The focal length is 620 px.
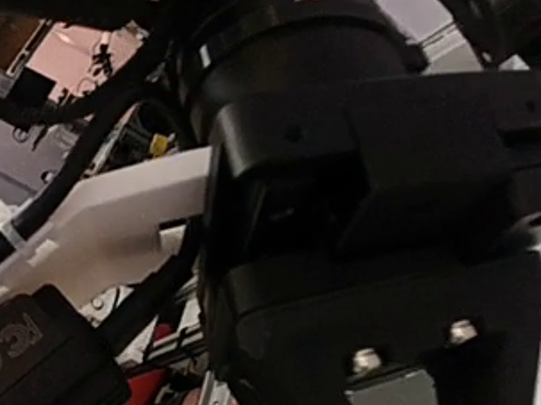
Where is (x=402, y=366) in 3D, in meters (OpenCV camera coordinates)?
(0.025, 0.032, 0.114)

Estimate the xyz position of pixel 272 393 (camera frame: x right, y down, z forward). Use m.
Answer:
(0.000, 0.034, 0.107)

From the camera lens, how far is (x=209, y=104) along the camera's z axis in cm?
13.6

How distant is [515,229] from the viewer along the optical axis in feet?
0.344

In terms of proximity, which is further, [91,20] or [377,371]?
[91,20]

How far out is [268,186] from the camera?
0.097m

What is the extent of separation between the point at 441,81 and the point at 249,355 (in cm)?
5.9

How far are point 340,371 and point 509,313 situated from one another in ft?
0.125

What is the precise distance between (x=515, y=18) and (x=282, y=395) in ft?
1.142

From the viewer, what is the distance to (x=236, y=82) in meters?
0.132

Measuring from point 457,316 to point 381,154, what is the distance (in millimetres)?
39

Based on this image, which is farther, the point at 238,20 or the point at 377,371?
the point at 238,20

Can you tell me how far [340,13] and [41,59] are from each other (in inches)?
144.78

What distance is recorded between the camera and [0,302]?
11.1 centimetres

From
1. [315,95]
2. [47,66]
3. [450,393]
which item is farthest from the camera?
[47,66]

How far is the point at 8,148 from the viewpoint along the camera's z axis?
130.08 inches

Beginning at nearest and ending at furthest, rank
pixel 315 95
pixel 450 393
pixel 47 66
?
pixel 315 95
pixel 450 393
pixel 47 66

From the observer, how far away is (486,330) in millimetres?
115

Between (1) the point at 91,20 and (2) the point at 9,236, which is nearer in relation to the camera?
(2) the point at 9,236

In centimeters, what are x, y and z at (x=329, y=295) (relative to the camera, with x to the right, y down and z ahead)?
(1.1, 1.7, 11.0)

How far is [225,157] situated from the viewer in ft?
0.325

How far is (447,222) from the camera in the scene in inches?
4.36
